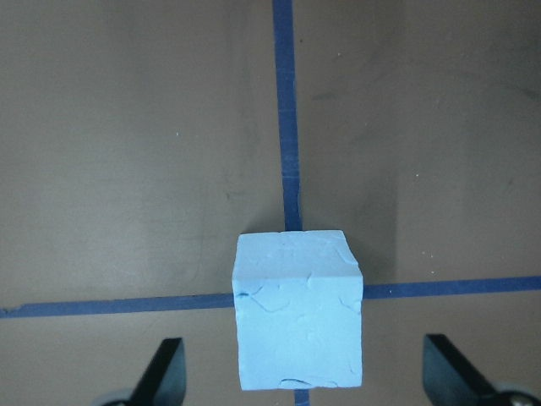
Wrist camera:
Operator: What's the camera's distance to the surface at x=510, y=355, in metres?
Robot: Around 0.242 m.
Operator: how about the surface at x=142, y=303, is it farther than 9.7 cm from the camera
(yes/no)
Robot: Yes.
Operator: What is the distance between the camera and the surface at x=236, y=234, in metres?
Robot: 0.216 m, roughly.
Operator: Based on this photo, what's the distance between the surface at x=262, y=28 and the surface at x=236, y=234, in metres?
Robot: Somewhere around 0.105 m.
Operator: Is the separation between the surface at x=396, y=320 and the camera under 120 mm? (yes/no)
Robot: No.
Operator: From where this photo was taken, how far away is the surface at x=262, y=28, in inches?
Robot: The depth is 7.2 in.
